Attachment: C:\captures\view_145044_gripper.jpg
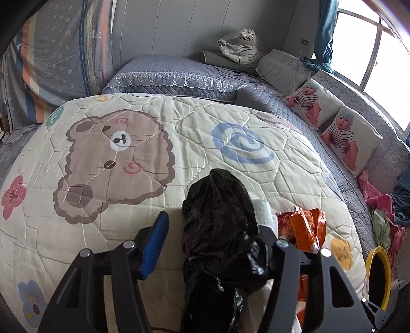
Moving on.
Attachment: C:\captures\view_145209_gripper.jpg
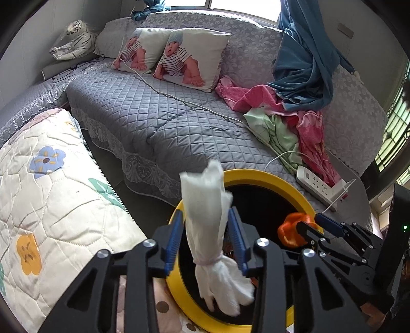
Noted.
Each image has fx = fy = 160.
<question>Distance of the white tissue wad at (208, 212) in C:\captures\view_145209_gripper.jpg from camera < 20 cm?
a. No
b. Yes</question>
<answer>b.</answer>
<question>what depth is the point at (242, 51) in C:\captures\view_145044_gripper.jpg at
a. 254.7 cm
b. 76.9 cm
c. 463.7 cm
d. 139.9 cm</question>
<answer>d.</answer>
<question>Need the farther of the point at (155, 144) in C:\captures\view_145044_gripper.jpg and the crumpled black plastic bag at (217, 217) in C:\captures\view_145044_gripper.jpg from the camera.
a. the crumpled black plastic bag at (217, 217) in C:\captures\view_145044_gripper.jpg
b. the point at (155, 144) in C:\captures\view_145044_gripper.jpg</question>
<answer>b.</answer>
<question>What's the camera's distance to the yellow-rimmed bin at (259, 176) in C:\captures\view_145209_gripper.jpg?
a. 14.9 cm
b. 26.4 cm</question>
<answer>b.</answer>
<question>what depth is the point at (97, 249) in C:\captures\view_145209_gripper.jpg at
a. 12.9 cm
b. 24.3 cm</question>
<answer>a.</answer>
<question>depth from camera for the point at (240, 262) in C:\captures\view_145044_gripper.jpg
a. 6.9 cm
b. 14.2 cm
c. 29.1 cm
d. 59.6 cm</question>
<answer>a.</answer>
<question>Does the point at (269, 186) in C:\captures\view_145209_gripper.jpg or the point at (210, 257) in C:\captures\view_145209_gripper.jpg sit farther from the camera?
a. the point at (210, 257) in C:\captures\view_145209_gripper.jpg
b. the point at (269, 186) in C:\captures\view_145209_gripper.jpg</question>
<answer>b.</answer>
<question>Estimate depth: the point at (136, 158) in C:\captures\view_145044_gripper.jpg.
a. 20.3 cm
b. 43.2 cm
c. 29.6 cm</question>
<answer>a.</answer>
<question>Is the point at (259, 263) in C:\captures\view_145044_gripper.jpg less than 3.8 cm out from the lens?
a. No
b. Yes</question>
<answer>a.</answer>
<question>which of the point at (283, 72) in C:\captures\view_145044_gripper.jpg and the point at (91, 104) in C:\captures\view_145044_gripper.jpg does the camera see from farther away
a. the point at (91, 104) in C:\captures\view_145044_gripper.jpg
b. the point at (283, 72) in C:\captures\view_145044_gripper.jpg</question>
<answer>b.</answer>
